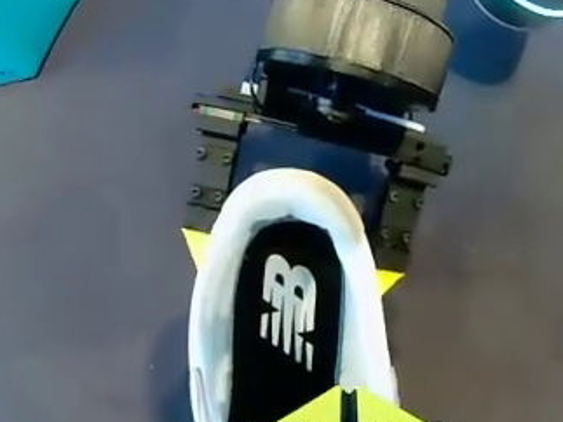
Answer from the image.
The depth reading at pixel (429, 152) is seventeen centimetres.
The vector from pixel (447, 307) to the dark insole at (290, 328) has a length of twelve centimetres.
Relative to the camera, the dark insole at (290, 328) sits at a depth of nineteen centimetres.
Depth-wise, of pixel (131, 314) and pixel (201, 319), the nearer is pixel (201, 319).
